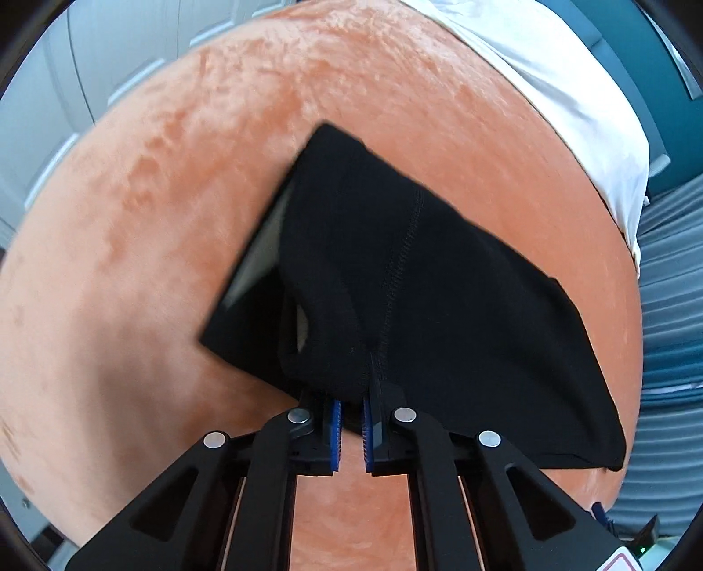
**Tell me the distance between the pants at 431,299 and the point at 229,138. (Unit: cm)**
Roughly 19.5 cm in a straight line.

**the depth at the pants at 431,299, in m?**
It's roughly 0.181 m from the lens.

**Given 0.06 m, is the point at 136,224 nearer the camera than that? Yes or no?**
no

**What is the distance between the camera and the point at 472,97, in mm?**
That's 367 mm.

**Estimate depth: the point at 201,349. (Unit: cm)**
It's about 14.0 cm away.

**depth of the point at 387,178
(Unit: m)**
Maybe 0.184 m.

